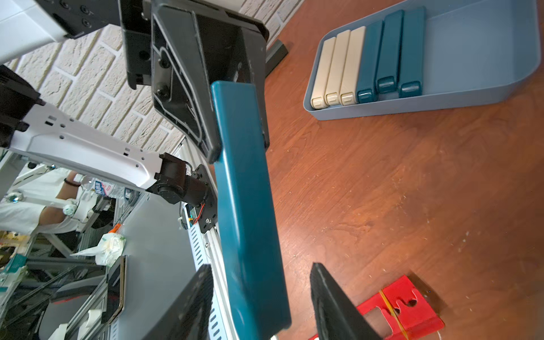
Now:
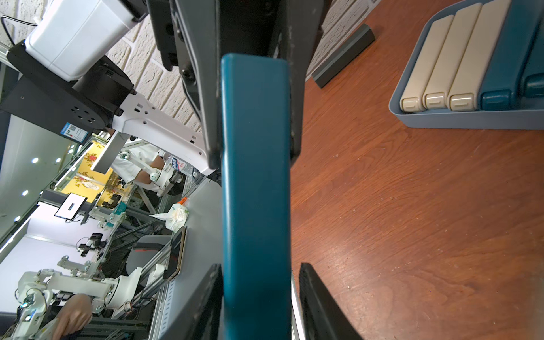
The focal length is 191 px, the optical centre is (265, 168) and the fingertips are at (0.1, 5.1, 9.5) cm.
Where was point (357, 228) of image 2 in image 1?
[294, 206]
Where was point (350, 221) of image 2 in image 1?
[288, 202]
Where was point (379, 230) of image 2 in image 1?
[309, 203]
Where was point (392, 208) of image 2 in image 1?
[316, 183]
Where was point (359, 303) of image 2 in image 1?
[303, 265]
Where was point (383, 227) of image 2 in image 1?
[312, 200]
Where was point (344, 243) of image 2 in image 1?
[286, 221]
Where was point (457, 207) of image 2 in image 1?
[354, 173]
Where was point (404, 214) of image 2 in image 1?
[324, 186]
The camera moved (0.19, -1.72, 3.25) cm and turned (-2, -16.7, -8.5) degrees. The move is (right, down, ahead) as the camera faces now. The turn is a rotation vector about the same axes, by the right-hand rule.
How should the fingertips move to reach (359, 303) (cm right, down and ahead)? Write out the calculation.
Same point in image 1: (303, 265)
Lens distortion: small
With the camera's turn undone = (303, 265) rotated by (2, 16.7, 8.5) degrees = (348, 275)
Shift in y = 275 − 303 = -28 px
Pixels from centre = 275 − 168 = 107 px
Depth = (focal length × move down − pixels from centre × move ahead) ÷ shift = (191 × (-1.72) − 107 × 3.25) ÷ (-28) = (-328.52 − 347.75) ÷ (-28) = -676.27 ÷ (-28) = 24.2 cm
Right of the camera ≈ 12.0 cm
Down from the camera ≈ 15.9 cm
From the fingertips = (right, down, depth) − fingertips = (12.0, 15.9, 24.2) − (0.1, 5.1, 9.5) = (11.9, 10.8, 14.7) cm
Between the fingers? no
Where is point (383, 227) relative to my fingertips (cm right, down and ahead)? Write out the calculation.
Same point in image 1: (312, 200)
Lens distortion: small, but non-square pixels can throw off triangulation
Depth ≈ 26.6 cm
Right of the camera ≈ 16.5 cm
Down from the camera ≈ 7.7 cm
From the fingertips = (right, down, depth) − fingertips = (16.5, 7.7, 26.6) − (0.1, 5.1, 9.5) = (16.4, 2.6, 17.1) cm
Between the fingers? no
